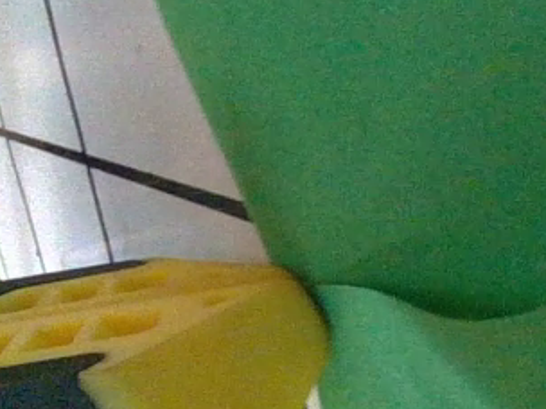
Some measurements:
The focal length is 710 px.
> Which is the far one, the point at <536, 243> or the point at <327, 81>?
(A) the point at <327, 81>
(B) the point at <536, 243>
A
> Which is the far one, the point at <458, 255> or the point at <97, 321>?
(A) the point at <458, 255>
(B) the point at <97, 321>
B
> Camera-to-point at <480, 311> range?
(A) 0.14 m
(B) 0.06 m
(C) 0.09 m
C
> Compute the depth of the point at <530, 235> in camera coordinates.
(A) 0.05 m
(B) 0.08 m
(C) 0.03 m
(D) 0.02 m
B
> What's the z-distance of the point at <460, 174> from the camera?
(A) 0.78 m
(B) 0.18 m
(C) 0.08 m
(D) 0.37 m
C
